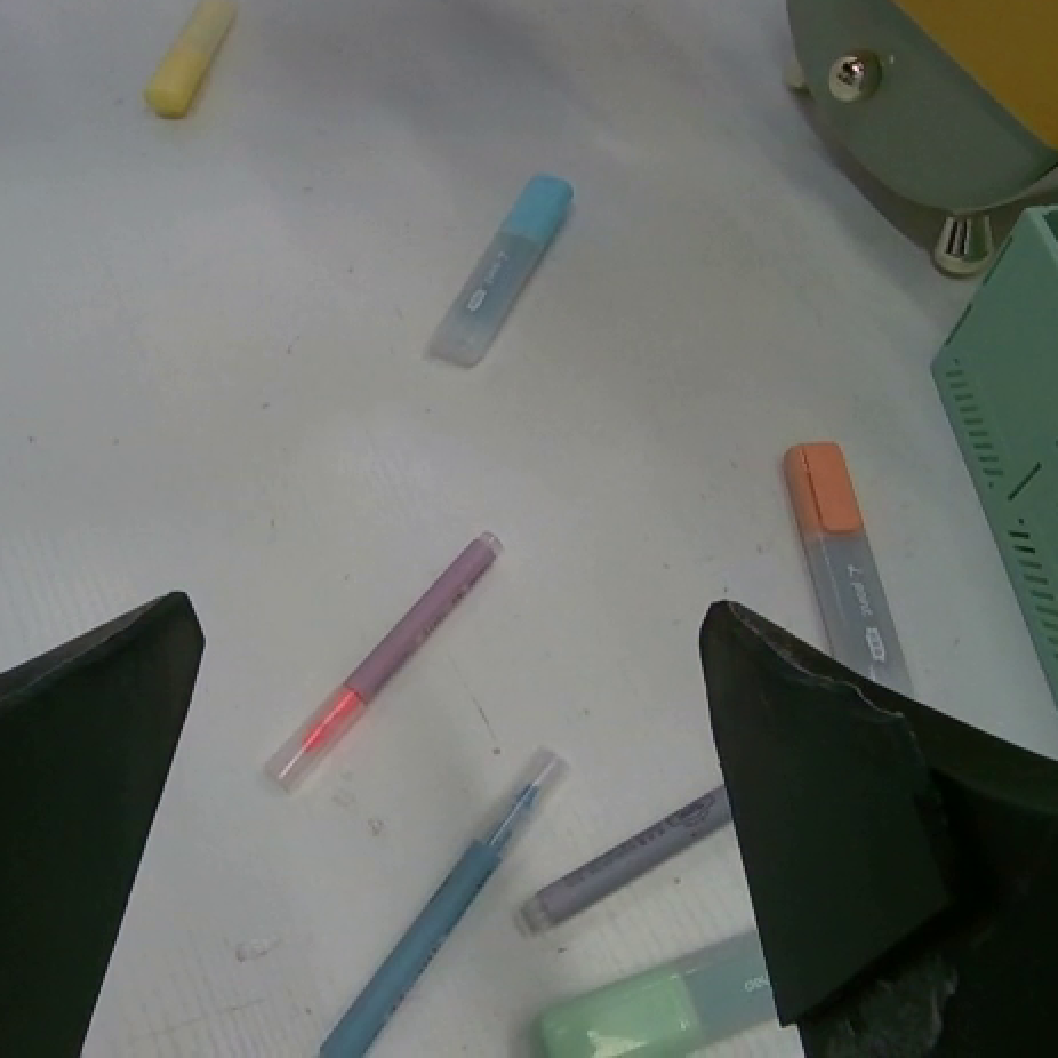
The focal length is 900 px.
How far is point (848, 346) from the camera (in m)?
0.406
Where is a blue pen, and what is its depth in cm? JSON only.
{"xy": [471, 325], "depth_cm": 41.6}
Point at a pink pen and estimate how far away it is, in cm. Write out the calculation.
Pixel: (375, 670)
Edges: (276, 780), (498, 539)
Apparent span = √((498 - 276)² + (780 - 539)²) = 328 px
Actual span ≈ 12.1 cm
Distance from the camera = focal length · actual span / apparent span = 900 · 12.1 / 328 = 33.2 cm
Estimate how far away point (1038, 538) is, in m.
0.325
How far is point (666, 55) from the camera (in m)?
0.525
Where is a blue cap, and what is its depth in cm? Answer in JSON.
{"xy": [538, 213], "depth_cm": 43.1}
